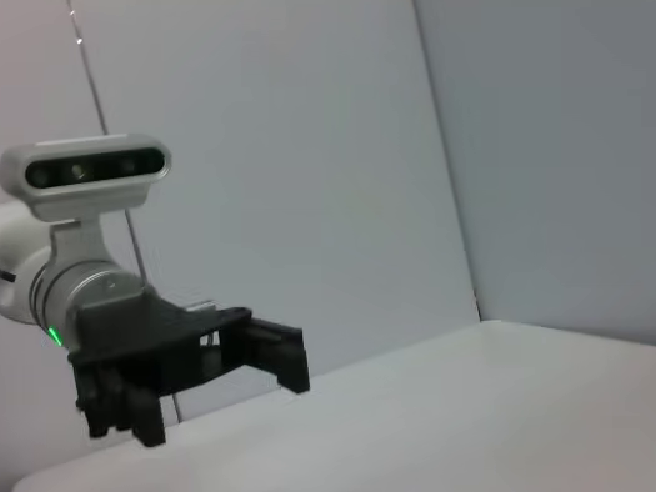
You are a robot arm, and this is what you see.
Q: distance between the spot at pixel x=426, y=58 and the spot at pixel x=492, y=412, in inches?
about 18.7 in
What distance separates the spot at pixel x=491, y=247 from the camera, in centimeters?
about 92.6 cm
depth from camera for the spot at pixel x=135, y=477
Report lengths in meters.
about 0.684 m
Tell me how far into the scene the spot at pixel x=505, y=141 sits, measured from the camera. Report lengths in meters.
about 0.854 m
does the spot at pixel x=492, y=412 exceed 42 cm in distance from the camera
yes
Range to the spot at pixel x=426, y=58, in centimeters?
about 93.8 cm
